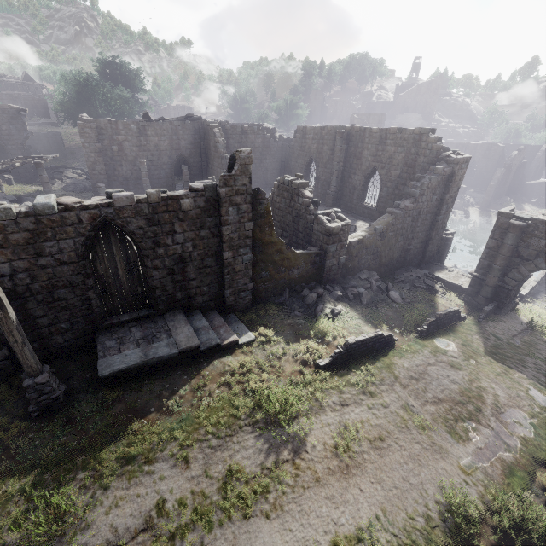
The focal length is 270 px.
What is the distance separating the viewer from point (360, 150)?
2286cm

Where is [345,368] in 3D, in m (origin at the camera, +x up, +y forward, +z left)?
(-3.53, 10.13, -2.71)

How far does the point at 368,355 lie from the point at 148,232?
9.55 metres

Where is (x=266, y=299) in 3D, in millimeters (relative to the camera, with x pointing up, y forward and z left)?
(-1310, 13742, 322)

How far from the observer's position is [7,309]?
21.6 feet

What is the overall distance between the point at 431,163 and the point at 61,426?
22.8 m

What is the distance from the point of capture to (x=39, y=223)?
25.7 ft

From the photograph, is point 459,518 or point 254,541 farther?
point 459,518

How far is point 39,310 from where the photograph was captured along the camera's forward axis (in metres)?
8.84

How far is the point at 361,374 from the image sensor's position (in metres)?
9.73

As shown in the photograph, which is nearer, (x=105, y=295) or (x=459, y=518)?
(x=459, y=518)

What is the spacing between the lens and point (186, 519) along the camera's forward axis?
19.2 feet

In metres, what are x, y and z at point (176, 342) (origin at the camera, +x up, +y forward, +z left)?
(-2.49, 9.77, 3.47)

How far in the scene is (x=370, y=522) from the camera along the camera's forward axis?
19.7 feet

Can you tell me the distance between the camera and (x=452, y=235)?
68.5 feet

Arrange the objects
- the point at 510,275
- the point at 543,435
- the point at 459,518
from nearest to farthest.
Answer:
the point at 459,518 → the point at 543,435 → the point at 510,275

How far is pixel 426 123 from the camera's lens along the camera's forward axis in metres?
77.1

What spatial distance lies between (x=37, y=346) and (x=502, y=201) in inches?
2199

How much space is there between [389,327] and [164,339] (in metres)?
9.97

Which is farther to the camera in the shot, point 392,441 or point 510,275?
point 510,275

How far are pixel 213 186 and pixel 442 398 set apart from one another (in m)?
10.8

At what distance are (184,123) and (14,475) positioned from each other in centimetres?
2729

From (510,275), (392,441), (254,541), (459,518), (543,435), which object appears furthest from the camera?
(510,275)
